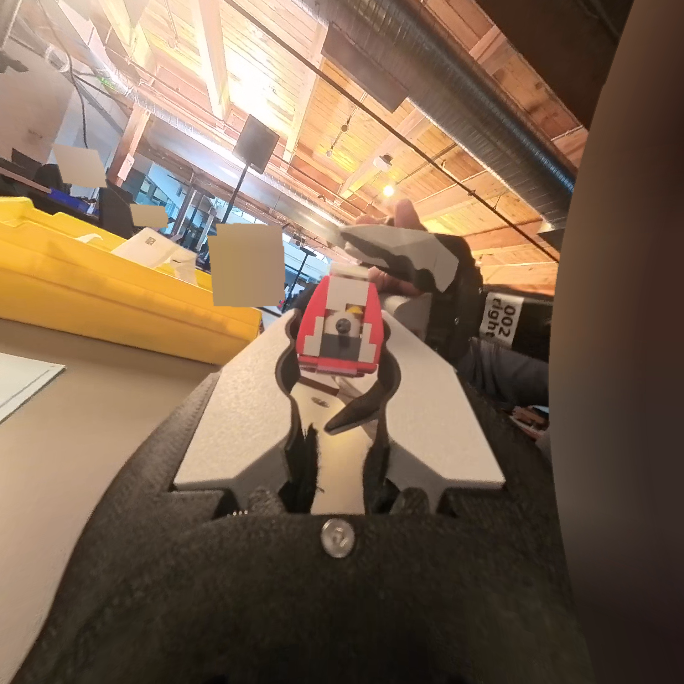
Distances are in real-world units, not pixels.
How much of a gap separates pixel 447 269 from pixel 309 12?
2806mm

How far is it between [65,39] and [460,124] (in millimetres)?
5668

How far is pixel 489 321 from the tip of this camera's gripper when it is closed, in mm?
145

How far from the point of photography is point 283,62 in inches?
140.17

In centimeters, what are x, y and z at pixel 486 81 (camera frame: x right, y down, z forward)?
(103.2, -186.6, 205.5)

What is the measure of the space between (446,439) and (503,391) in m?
0.395

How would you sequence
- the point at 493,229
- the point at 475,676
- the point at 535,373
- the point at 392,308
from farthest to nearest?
the point at 493,229 > the point at 535,373 > the point at 392,308 > the point at 475,676

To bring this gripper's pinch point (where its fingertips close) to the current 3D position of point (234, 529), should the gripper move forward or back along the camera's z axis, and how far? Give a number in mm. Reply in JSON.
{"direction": "back", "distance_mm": 101}

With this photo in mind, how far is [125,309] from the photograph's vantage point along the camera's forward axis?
1.082ft

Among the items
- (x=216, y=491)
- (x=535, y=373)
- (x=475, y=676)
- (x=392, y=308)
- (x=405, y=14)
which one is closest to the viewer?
(x=475, y=676)

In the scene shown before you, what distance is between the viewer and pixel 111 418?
0.215 meters

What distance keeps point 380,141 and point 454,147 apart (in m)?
1.130

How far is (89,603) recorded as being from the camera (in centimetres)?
4.6

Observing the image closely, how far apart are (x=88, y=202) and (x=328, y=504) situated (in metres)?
3.695

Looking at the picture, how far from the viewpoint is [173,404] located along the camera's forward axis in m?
0.274

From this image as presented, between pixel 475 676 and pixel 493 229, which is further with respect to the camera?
pixel 493 229

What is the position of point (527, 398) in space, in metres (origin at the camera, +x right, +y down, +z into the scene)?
(0.255, 0.078, 0.395)

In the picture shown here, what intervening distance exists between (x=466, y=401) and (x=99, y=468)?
206 millimetres

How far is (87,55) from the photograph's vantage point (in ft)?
12.664

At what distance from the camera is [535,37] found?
1.846m

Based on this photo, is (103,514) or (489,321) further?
(489,321)

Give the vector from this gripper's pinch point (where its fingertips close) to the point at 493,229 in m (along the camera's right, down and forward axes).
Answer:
(2.620, -1.938, 4.820)

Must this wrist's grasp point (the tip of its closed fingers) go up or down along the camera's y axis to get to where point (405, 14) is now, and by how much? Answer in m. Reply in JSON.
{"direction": "up", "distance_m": 2.031}

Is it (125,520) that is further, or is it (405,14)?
(405,14)

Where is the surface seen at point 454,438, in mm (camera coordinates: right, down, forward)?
(28, 24, 72)

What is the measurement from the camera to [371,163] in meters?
4.275

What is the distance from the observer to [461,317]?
0.214 meters
